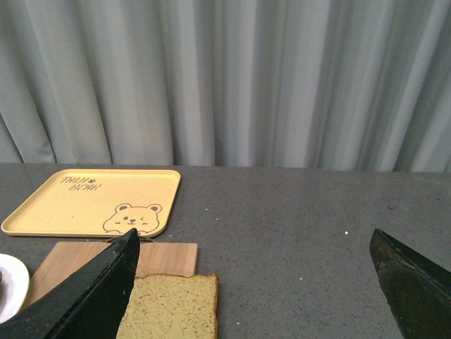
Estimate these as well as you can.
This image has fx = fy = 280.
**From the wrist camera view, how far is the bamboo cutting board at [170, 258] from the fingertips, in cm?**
37.3

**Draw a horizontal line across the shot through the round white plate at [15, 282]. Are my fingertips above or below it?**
above

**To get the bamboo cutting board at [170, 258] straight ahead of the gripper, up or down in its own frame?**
down

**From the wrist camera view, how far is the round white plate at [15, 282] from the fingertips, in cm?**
44.2

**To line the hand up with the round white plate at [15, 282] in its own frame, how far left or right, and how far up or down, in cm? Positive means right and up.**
-30.5, -26.0

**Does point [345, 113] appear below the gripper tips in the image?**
no

